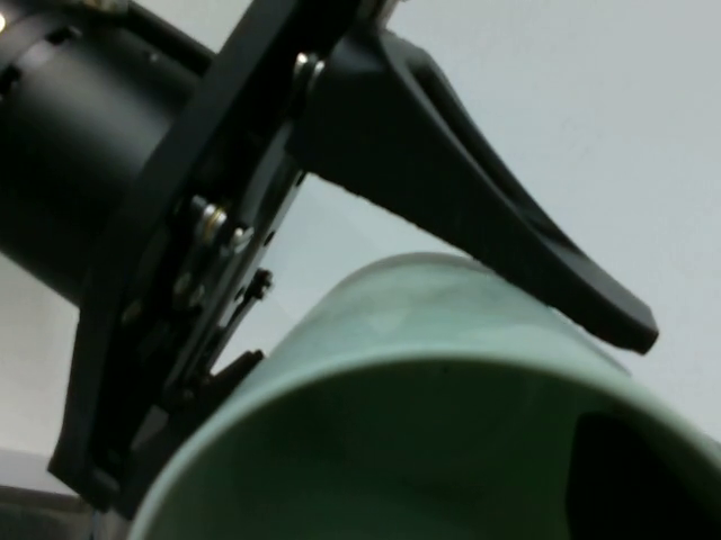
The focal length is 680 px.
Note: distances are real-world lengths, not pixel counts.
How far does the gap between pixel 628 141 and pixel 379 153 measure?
0.460 meters

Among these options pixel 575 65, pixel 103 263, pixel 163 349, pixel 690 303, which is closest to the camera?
pixel 103 263

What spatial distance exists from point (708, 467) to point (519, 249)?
0.167ft

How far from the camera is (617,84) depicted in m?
0.544

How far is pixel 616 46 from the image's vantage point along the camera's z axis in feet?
1.804

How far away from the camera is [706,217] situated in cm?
49.0

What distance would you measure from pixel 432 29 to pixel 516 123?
13.7 cm

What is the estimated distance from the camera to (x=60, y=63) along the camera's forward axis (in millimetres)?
139

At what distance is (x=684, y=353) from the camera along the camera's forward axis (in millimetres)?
483

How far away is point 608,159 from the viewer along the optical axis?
1.764ft

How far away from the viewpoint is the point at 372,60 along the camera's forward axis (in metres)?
0.125

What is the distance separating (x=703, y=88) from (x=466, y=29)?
0.706ft

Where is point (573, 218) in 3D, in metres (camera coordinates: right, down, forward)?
(0.177, -0.048, 0.544)

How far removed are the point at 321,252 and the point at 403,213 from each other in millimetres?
556

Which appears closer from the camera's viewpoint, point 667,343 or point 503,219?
point 503,219

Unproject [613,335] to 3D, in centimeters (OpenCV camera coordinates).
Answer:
(5.0, 1.1, 13.2)

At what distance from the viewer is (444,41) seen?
640 mm

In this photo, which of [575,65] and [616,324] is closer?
[616,324]

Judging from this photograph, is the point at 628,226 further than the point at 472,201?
Yes

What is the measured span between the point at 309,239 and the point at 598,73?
0.308 metres

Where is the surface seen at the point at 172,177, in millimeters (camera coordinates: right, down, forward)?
(-31, -18, 119)

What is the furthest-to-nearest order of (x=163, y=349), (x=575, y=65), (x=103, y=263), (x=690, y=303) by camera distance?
(x=575, y=65)
(x=690, y=303)
(x=163, y=349)
(x=103, y=263)

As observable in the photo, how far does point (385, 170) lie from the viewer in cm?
13.1
